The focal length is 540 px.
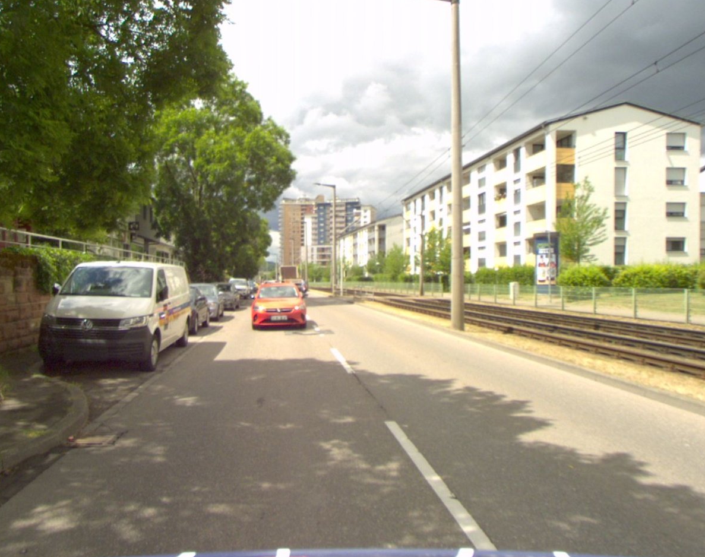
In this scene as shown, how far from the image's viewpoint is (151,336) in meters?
8.72

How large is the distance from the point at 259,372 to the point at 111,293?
3386 mm

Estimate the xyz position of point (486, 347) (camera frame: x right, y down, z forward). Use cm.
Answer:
(274, 145, 1196)

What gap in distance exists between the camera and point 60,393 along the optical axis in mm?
7065

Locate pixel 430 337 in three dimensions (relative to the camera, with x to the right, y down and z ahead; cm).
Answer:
(195, 157, 1482)

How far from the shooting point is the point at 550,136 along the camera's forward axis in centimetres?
4445

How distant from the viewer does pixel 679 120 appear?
45753 mm

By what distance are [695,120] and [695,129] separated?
0.64m

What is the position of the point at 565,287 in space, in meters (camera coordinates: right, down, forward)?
(11.35, 0.48, 31.38)

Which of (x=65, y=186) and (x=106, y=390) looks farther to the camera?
(x=106, y=390)

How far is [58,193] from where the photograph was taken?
7110mm

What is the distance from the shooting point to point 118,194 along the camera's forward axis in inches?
256

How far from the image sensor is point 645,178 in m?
45.3

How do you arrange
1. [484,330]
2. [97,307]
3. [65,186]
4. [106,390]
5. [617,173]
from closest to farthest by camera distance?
1. [65,186]
2. [106,390]
3. [97,307]
4. [484,330]
5. [617,173]

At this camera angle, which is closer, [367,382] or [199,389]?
[199,389]

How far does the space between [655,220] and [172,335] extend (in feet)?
146

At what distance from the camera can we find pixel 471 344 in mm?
12879

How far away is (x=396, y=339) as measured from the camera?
47.4ft

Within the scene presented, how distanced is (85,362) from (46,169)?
476 centimetres

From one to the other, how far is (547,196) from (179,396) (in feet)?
138

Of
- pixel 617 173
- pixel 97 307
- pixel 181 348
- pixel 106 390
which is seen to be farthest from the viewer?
pixel 617 173

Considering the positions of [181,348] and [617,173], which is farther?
[617,173]

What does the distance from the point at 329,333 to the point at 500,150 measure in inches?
1646
